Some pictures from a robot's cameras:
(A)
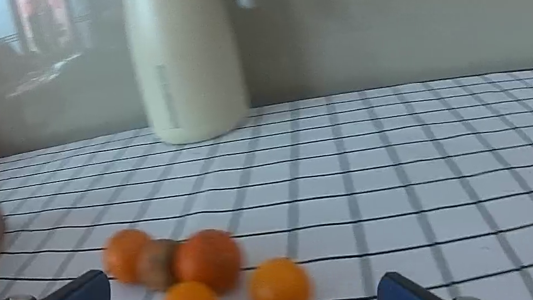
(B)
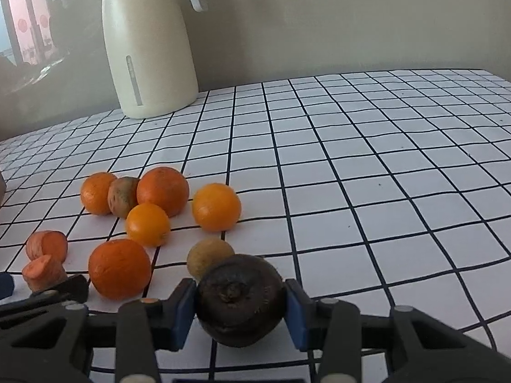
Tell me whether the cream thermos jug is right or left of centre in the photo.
Left
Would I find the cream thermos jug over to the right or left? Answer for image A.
Left
